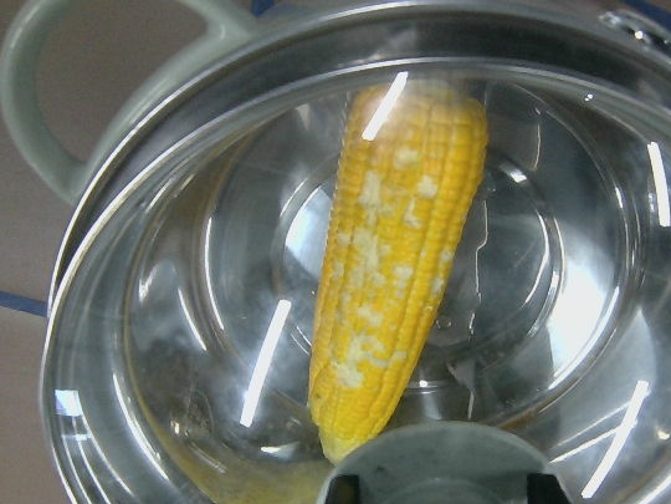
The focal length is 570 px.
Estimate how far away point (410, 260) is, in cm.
20.3
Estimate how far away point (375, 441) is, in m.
0.15
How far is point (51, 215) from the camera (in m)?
0.29
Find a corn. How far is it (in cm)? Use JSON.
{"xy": [410, 173], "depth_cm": 18.8}
